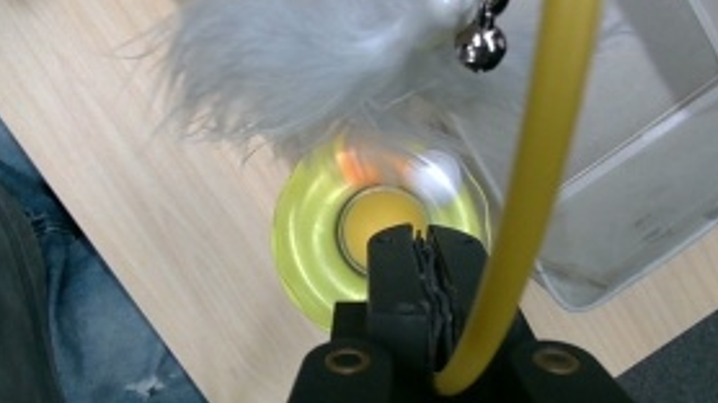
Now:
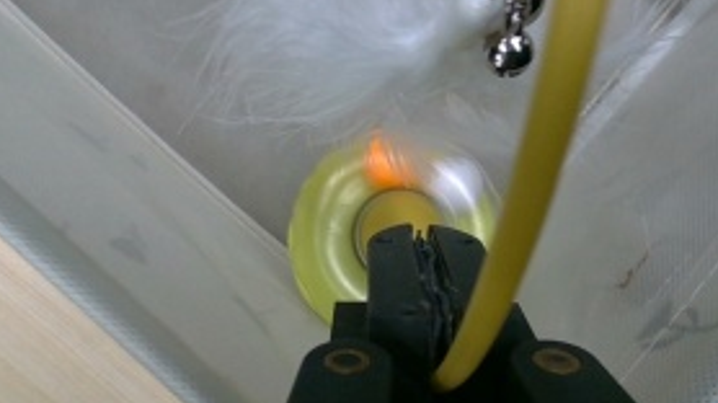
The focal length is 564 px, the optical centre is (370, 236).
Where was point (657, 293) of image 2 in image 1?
[653, 226]
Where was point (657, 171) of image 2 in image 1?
[658, 184]
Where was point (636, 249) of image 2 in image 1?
[643, 212]
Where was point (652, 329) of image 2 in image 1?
[649, 236]
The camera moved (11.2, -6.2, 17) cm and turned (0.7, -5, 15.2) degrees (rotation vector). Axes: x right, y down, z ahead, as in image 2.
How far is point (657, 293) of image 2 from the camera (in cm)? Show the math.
Same point in image 1: (653, 226)
Lens distortion: small
Without the rotation = (653, 226) rotated by (-0.7, 5, -15.2) degrees = (704, 148)
Disparity in y = 148 - 293 = -145 px
Pixels from centre = 148 - 236 = -88 px
Depth = (focal length × move down - pixels from centre × move ahead) / disparity = (564 × (-6.2) - (-88) × 17) / (-145) = (-3496.8 - (-1496)) / (-145) = -2000.8 / (-145) = 13.8 cm
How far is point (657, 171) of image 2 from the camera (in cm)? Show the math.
Same point in image 1: (658, 184)
Lens distortion: small
Without the rotation = (658, 184) rotated by (-0.7, 5, -15.2) degrees = (697, 105)
Disparity in y = 105 - 171 = -66 px
Pixels from centre = 105 - 236 = -131 px
Depth = (focal length × move down - pixels from centre × move ahead) / disparity = (564 × (-6.2) - (-131) × 17) / (-66) = (-3496.8 - (-2227)) / (-66) = -1269.8 / (-66) = 19.2 cm
